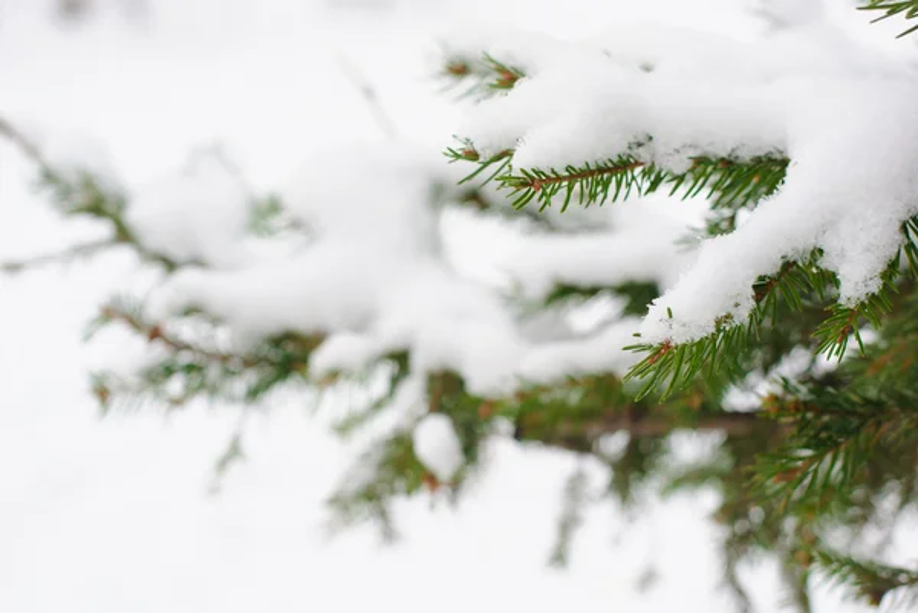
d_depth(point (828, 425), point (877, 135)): 0.07m.
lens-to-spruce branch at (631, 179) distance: 0.29m.
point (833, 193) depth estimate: 0.26m.
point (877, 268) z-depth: 0.25m.
